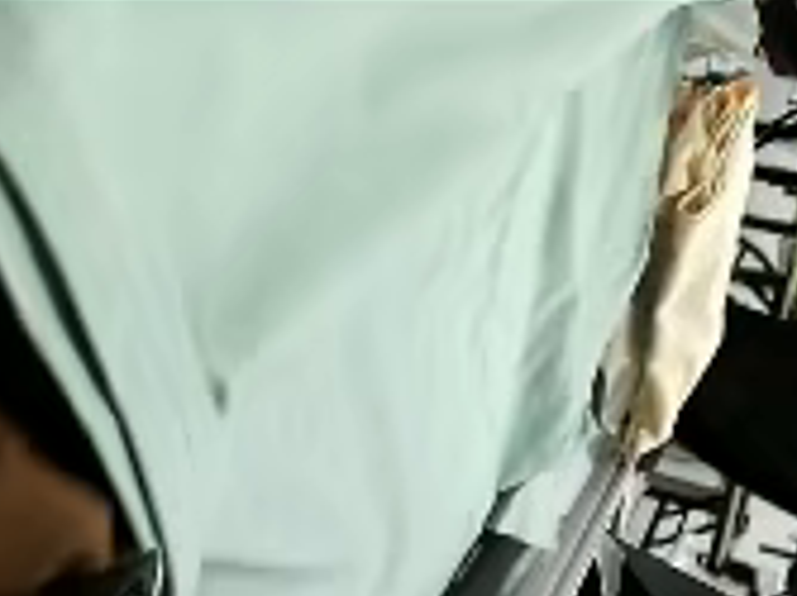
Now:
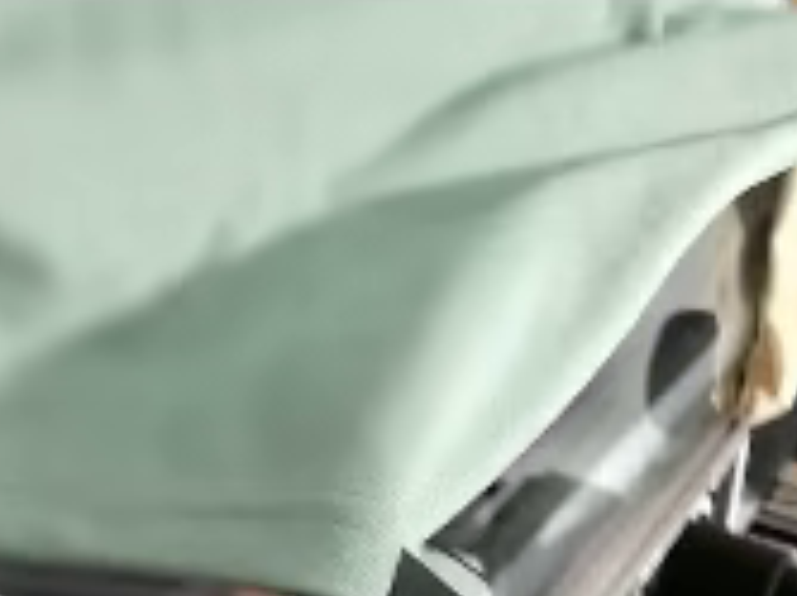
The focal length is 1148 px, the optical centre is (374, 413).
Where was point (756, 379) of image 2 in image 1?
[640, 421]
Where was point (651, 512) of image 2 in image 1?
[561, 561]
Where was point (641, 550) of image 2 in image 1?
out of view
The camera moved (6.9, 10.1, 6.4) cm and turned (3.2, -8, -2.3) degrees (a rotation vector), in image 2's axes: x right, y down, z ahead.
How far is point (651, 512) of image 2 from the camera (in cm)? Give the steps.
Match in image 1: (561, 561)
Lens distortion: small
Without the rotation = (561, 561) rotated by (-3.2, 8, 2.3) degrees = (725, 644)
Shift in y = 644 - 512 = 132 px
Pixels from centre = 644 - 413 = 231 px
Depth = (focal length * move down - pixels from centre * move ahead) / shift = (1148 * 10.1 - 231 * 6.4) / 132 = (11594.8 - 1478.4) / 132 = 10116.4 / 132 = 76.6 cm
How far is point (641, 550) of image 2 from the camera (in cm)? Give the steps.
Match in image 1: out of view, so can't triangulate
Depth ~ 74.1 cm
